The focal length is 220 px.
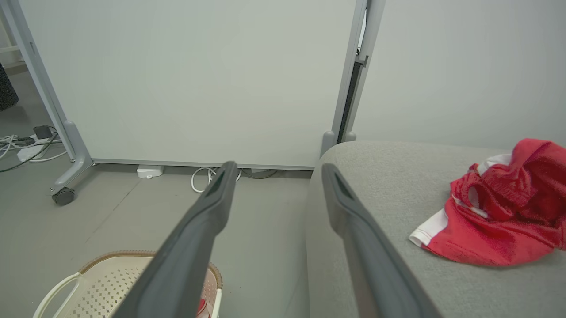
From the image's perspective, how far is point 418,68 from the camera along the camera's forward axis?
65.3cm

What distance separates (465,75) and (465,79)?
12 mm

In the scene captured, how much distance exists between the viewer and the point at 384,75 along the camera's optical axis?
0.670 m

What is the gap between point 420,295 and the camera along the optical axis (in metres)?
0.051

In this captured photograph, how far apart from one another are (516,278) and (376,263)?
0.296 metres

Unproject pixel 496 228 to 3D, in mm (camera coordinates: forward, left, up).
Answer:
(240, -251, -83)

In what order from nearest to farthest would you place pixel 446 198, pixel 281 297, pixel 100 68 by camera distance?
1. pixel 446 198
2. pixel 281 297
3. pixel 100 68

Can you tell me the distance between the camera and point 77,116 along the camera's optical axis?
738mm

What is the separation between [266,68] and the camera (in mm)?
661

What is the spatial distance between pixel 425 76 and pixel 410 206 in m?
0.551

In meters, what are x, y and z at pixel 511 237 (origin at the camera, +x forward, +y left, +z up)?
(0.225, -0.256, -0.089)

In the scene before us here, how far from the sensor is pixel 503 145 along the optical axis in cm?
79.5

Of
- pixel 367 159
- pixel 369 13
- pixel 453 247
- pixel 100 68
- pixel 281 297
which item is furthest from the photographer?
pixel 100 68

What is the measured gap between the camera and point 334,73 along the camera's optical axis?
670 mm

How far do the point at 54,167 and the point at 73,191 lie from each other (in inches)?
11.58

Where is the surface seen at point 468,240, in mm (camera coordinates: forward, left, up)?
(239, -215, -96)

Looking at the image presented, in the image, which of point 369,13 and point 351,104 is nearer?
point 369,13

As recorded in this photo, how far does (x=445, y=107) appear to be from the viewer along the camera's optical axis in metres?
0.722

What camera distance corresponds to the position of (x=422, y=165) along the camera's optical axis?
1.299ft

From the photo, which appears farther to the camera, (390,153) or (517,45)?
(517,45)

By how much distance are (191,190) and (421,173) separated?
0.751m

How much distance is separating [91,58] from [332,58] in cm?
73.7
